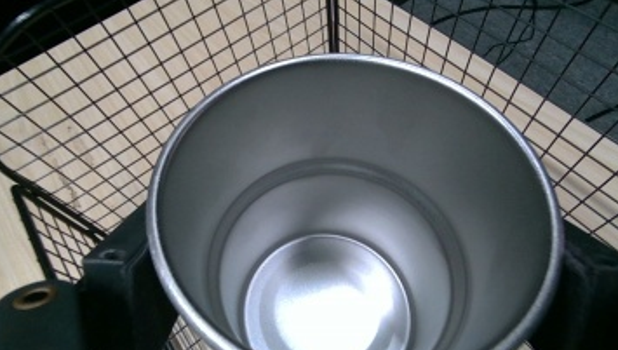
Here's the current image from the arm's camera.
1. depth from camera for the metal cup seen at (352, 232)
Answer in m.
0.126 metres
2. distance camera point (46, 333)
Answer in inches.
2.0 inches
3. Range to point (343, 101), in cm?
9.4 centimetres
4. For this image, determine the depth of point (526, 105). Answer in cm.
29.5 centimetres
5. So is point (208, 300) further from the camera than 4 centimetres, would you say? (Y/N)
Y
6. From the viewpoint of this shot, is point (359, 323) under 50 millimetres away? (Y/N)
N
